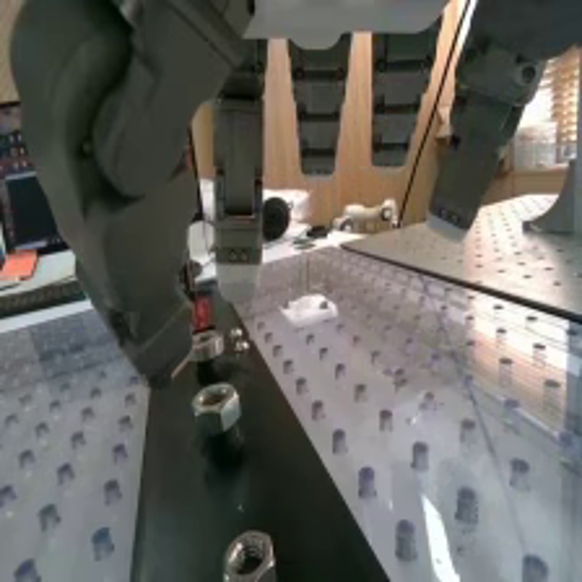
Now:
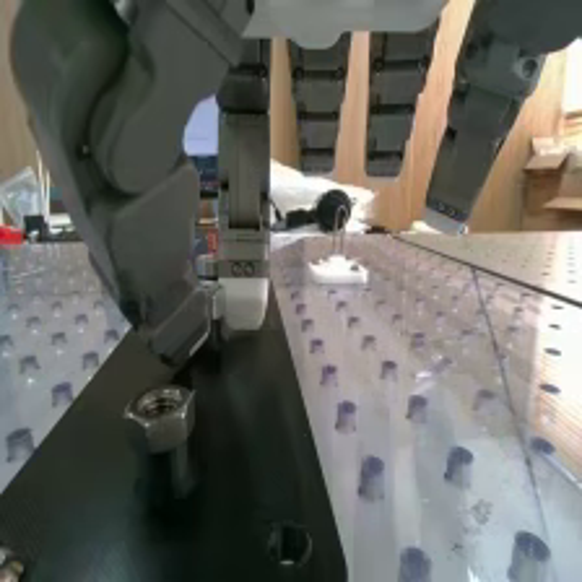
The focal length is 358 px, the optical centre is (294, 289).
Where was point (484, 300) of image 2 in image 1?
[439, 312]
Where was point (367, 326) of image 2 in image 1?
[353, 370]
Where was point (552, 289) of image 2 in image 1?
[489, 285]
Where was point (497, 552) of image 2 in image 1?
[510, 572]
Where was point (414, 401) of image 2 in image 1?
[415, 445]
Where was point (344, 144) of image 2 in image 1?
[270, 144]
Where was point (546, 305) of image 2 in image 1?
[490, 305]
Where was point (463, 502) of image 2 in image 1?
[477, 535]
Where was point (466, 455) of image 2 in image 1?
[468, 489]
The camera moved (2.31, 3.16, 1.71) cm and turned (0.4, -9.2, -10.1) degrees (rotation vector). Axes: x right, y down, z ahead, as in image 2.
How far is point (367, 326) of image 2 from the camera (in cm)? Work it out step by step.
In image 1: (353, 370)
Lens distortion: small, but non-square pixels can throw off triangulation
Estimated depth ≈ 18.5 cm
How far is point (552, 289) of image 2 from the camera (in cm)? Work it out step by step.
In image 1: (489, 285)
Lens distortion: small
Corrected for the turn = (489, 285) rotated by (-0.4, 9.2, 10.1) degrees = (568, 331)
Parallax in y = 331 - 289 = 42 px
Pixels from centre = 331 - 289 = 42 px
Depth = (focal length * move down - pixels from centre * move ahead) / parallax = (358 * 3.16 - 42 * 1.71) / 42 = (1131.28 - 71.82) / 42 = 1059.46 / 42 = 25.2 cm
